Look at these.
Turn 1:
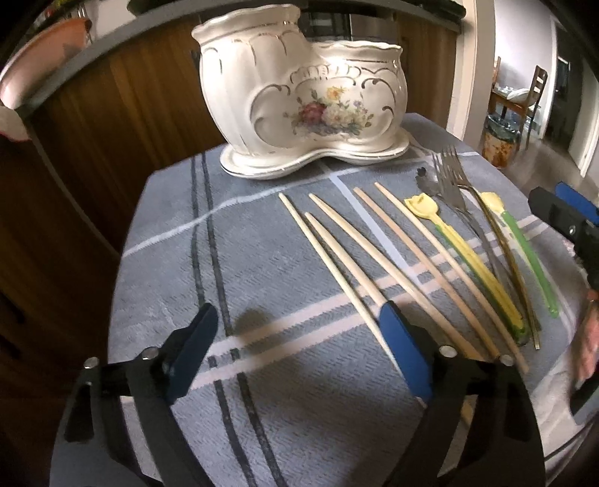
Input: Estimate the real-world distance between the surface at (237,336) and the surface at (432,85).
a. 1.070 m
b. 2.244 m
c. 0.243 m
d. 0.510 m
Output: a
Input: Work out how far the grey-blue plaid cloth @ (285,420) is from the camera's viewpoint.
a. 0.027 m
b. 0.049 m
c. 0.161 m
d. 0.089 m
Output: d
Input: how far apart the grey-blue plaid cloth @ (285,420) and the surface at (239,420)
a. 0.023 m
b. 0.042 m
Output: a
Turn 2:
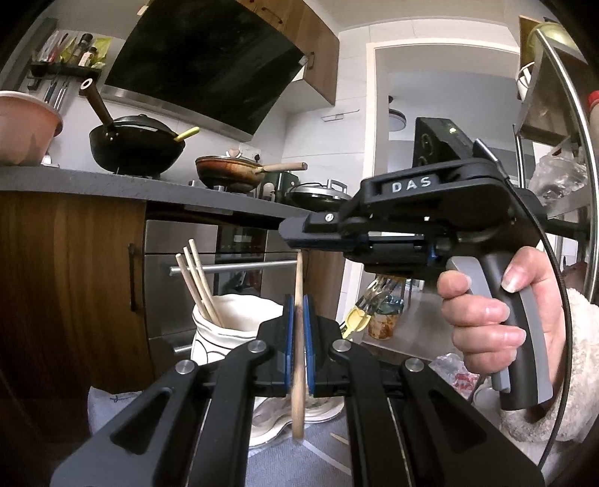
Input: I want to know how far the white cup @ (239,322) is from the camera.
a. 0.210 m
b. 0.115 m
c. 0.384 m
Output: a
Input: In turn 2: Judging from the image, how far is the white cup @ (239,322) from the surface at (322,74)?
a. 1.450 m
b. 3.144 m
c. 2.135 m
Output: a
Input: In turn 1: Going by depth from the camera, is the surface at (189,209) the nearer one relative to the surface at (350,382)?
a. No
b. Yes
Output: a
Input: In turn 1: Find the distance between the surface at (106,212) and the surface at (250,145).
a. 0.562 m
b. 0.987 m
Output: a
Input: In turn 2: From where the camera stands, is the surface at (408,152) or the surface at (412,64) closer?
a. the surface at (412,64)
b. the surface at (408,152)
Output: a
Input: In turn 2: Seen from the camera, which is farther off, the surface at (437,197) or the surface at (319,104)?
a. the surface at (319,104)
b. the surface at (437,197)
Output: a
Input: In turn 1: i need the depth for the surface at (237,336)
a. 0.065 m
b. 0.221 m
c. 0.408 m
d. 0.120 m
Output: d
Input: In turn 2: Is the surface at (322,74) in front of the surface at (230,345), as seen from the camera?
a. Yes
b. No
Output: b
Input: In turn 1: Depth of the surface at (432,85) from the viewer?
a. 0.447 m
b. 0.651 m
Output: b
